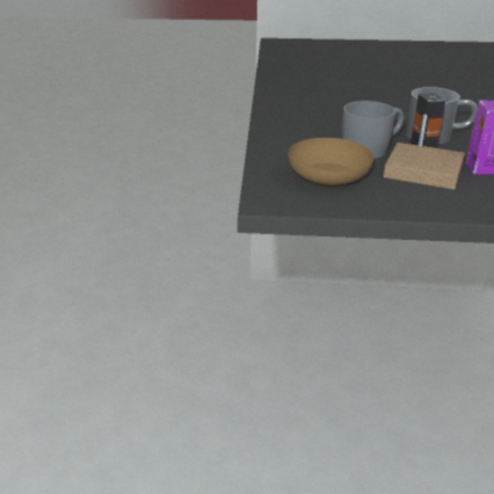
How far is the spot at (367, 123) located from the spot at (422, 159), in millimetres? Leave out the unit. 107
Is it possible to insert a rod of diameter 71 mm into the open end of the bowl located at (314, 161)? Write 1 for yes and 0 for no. 1
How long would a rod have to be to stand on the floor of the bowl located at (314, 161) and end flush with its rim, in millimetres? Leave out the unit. 34
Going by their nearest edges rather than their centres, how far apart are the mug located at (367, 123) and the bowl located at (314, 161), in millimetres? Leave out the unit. 25
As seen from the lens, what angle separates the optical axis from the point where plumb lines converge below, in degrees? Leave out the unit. 59
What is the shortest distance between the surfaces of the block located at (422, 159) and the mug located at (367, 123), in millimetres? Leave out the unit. 12
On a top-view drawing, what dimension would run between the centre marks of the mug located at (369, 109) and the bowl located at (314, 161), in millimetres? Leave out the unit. 133
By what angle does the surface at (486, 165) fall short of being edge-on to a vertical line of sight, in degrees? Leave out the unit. 0
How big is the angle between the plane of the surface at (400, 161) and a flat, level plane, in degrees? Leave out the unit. 2
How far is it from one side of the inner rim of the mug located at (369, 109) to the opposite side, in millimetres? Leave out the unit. 79
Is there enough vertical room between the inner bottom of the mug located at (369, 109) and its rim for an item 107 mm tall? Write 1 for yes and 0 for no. 0
